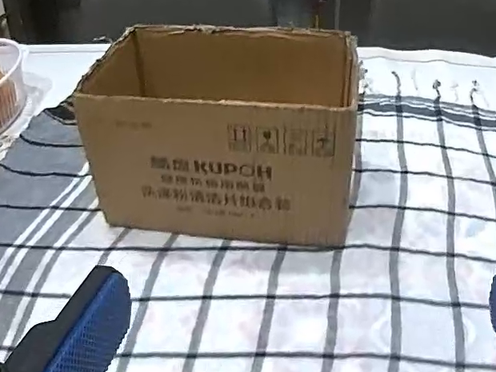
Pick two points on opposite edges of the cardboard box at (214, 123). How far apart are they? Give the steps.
True size ≈ 20.5 cm
Edges: (209, 235), (219, 28)
Size in pixels = √((219 - 209)² + (235 - 28)²) = 207 px
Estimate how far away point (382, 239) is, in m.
0.452
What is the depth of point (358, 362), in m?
0.343
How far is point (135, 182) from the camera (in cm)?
41.5
